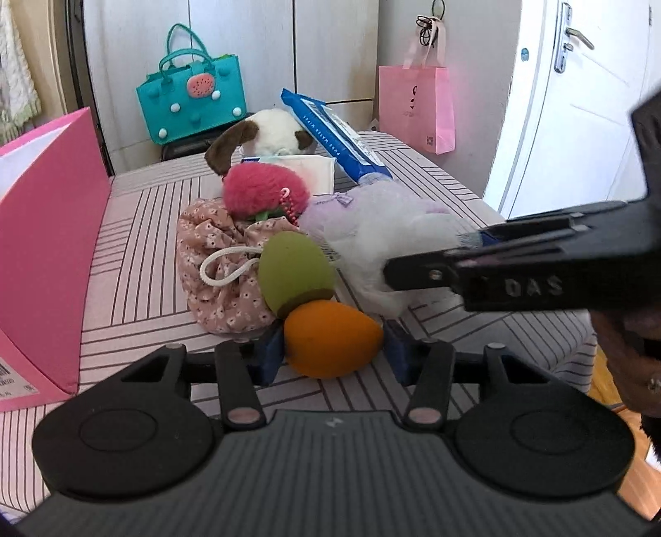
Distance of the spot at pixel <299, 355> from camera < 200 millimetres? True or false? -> True
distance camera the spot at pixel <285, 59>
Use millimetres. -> 910 millimetres
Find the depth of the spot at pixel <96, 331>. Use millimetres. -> 160 millimetres
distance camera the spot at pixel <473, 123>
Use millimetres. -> 734 millimetres
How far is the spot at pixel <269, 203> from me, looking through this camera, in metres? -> 0.194 metres
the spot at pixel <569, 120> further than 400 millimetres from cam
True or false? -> True
